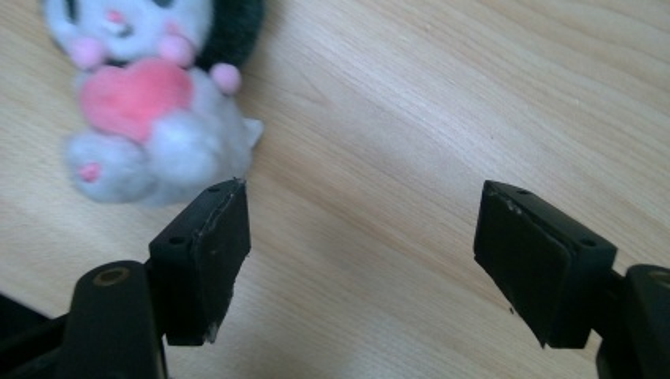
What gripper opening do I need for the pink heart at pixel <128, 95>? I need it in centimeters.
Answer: Best guess: 2.0 cm.
